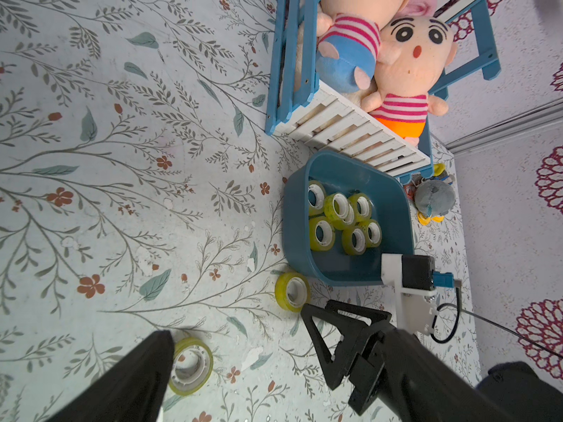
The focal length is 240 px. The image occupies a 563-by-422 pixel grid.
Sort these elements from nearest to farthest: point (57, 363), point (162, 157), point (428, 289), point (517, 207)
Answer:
1. point (57, 363)
2. point (428, 289)
3. point (162, 157)
4. point (517, 207)

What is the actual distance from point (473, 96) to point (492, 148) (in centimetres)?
25.9

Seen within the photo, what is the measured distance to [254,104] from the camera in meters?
0.342

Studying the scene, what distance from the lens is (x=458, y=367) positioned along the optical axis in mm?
569

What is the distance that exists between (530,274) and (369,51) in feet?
2.500

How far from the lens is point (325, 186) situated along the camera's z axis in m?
0.395

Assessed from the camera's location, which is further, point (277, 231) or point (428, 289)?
point (277, 231)

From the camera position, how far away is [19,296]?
18.2 cm

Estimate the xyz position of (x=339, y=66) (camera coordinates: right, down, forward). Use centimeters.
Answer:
(7.9, -18.5, 32.0)

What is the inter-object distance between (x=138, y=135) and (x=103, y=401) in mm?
242

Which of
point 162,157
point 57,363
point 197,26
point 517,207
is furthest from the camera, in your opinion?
point 517,207

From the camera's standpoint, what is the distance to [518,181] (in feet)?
2.338

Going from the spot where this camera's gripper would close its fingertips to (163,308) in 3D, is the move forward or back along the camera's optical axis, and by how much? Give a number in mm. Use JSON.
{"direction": "forward", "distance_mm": 139}

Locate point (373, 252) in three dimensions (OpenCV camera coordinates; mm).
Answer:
(173, 74, 442)

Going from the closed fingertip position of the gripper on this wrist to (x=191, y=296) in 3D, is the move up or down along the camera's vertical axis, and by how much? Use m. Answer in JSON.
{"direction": "down", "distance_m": 0.035}

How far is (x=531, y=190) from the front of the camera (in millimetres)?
686

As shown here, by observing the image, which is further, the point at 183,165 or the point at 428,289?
the point at 183,165

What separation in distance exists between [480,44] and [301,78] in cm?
34.7

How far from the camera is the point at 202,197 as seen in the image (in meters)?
0.275

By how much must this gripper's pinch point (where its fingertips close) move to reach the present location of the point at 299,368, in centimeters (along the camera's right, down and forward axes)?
(2.2, 14.5, 21.7)

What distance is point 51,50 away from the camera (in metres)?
0.217

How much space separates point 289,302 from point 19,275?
0.823 feet

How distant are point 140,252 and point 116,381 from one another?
187 mm

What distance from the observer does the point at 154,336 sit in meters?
0.087

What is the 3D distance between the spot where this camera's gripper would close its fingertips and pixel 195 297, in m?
0.186

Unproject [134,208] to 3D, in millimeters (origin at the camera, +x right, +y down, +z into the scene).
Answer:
(-144, -3, 234)
